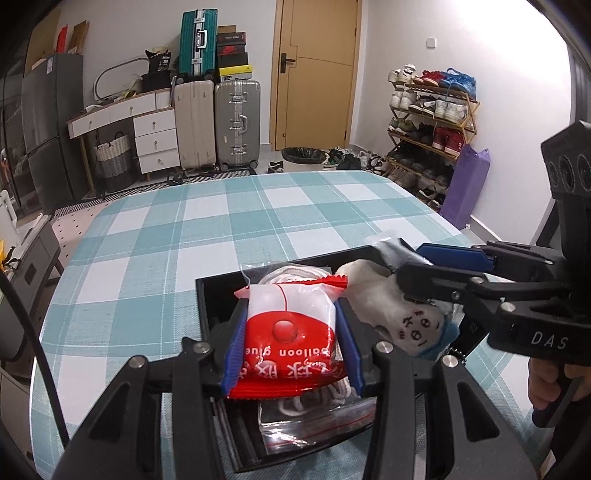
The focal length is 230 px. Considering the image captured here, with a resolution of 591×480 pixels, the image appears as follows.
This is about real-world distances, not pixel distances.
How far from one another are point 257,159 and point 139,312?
68.55 inches

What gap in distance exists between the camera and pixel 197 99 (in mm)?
1279

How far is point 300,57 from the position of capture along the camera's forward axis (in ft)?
5.37

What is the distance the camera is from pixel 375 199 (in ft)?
1.40

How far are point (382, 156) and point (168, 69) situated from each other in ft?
6.78

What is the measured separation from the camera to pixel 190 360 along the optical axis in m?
0.07

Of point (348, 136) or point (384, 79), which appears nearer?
point (384, 79)

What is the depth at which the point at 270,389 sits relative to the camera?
84 mm

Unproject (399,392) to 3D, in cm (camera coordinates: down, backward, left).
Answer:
(4.4, -5.3, -3.2)

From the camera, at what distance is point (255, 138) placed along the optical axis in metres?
1.61

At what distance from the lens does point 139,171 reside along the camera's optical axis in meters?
1.54

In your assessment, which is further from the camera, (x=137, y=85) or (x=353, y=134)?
(x=353, y=134)

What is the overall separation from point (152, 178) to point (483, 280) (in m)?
2.03

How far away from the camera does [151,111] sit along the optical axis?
3.943ft

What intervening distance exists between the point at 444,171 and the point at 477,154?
1.140 ft

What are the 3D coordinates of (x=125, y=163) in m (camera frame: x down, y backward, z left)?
(-0.662, -1.355, 1.353)

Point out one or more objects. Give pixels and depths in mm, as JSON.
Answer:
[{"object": "shallow black tray", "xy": [207, 295], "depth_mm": 139}, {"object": "bench", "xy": [259, 222], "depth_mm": 333}]

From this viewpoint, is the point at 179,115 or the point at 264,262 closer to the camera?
the point at 264,262
